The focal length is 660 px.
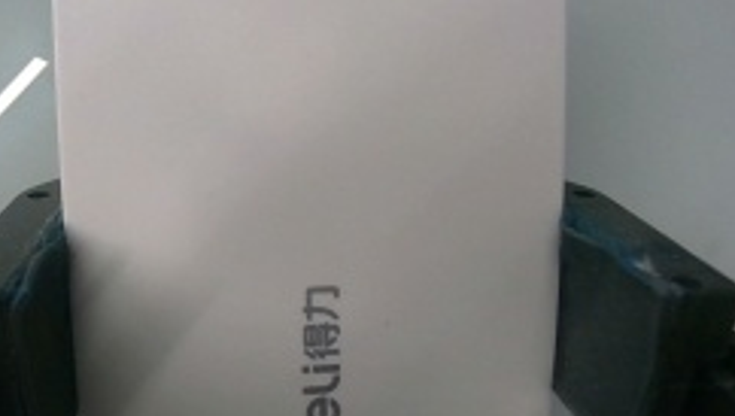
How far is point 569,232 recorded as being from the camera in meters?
0.096

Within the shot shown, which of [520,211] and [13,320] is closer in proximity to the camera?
[13,320]

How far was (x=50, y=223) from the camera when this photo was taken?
88 mm

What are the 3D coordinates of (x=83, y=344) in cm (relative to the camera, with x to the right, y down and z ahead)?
(-4.0, 1.9, 8.8)

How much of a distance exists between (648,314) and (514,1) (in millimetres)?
45

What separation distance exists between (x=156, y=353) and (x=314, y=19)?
2.02 inches

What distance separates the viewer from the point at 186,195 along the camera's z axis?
0.089m

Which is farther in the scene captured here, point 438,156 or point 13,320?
point 438,156

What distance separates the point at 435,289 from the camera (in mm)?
96

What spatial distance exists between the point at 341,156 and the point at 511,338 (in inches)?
1.42

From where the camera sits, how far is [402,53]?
94mm

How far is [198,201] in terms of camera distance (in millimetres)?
89

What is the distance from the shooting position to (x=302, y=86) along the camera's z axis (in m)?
0.092

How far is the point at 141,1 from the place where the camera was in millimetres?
88

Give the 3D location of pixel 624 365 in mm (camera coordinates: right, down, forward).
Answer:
(30, 19, 83)

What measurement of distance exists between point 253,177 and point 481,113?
33 mm

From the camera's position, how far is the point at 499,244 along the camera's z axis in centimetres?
9.7

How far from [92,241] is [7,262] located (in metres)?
0.014

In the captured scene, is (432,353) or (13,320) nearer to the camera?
(13,320)

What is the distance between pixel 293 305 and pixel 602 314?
0.040 meters

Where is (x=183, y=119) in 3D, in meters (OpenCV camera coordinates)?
(-0.025, -0.012, 0.089)
